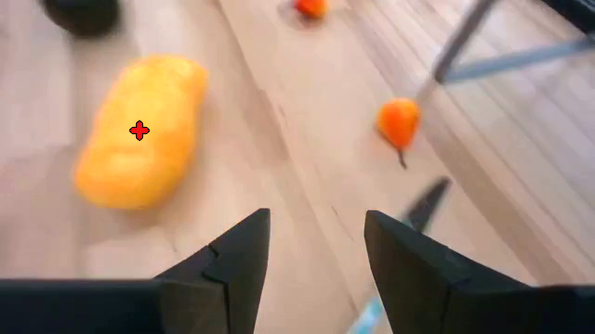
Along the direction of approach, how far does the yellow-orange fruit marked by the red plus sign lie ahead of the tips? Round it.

Roughly 6 cm ahead of the tips.

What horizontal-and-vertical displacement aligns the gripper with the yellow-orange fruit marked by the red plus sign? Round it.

9 cm left and 2 cm up in the tool frame.

